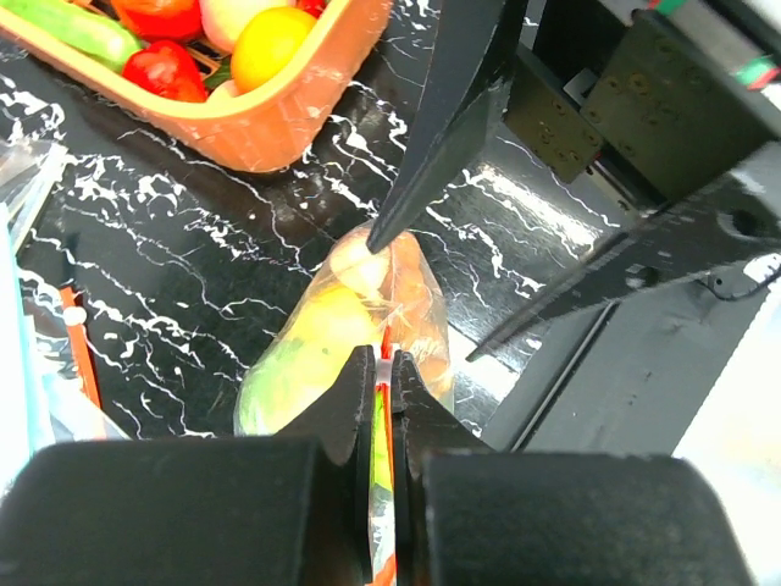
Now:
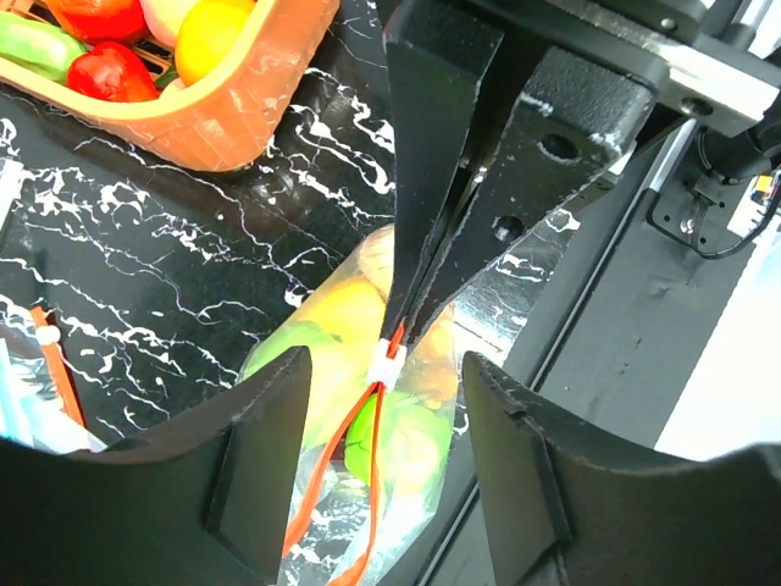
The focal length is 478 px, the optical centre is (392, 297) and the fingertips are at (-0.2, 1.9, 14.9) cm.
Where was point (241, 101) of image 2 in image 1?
[287, 111]
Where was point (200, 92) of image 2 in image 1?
[253, 100]
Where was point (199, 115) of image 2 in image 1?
[249, 120]
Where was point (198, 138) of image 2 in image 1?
[242, 141]
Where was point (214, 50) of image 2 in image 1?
[271, 62]
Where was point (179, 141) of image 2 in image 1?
[225, 141]
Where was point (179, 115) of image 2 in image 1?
[228, 119]
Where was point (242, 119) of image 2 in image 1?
[285, 126]
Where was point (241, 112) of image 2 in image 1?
[285, 121]
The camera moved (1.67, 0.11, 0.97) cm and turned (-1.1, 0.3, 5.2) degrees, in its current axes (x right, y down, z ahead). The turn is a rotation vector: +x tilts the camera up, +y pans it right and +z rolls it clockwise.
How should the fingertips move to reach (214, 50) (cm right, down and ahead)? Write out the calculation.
Match in image 1: (271, 62)
Lens distortion: small
Without the rotation = (271, 62) rotated by (1.1, -0.3, -5.2) degrees = (246, 62)
Disparity in x = 246 - 214 = 32 px
Pixels from centre = 246 - 392 = -146 px
Depth = (focal length * move right - pixels from centre * move ahead) / disparity = (478 * 1.67 - (-146) * 0.97) / 32 = (798.26 - (-141.62)) / 32 = 939.88 / 32 = 29.4 cm
Right of the camera: about -11.1 cm
Down from the camera: about -15.4 cm
Offset = (right, down, depth) - fingertips = (-11.1, -15.4, 29.4) - (-0.2, 1.9, 14.9) = (-10.9, -17.3, 14.5) cm
Between the fingers? no
